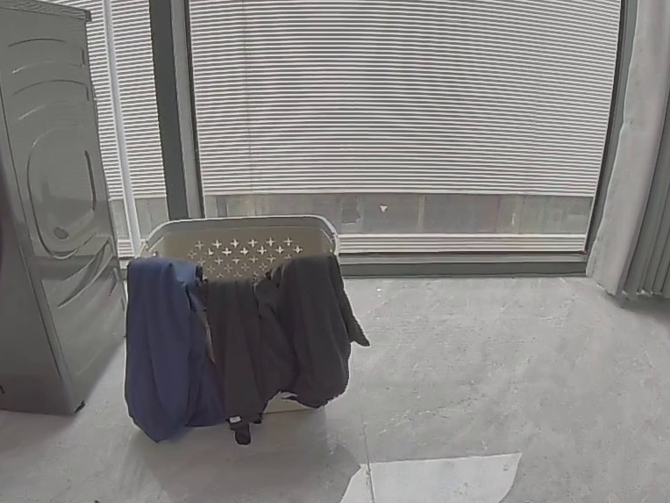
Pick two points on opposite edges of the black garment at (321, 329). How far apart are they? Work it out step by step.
Real span ~ 25.9 cm
Edge pixels: (313, 254), (330, 400)
Apparent span = sqrt((330 - 313)**2 + (400 - 254)**2) = 147 px
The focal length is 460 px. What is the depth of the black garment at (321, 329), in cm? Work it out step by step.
Depth = focal length * real span / apparent span = 460 * 25.9 / 147 = 81.0 cm
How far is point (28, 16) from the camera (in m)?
0.680
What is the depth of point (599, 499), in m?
0.680
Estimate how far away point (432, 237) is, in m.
1.568
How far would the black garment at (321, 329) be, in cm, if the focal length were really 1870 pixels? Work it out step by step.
Depth = focal length * real span / apparent span = 1870 * 25.9 / 147 = 329.5 cm
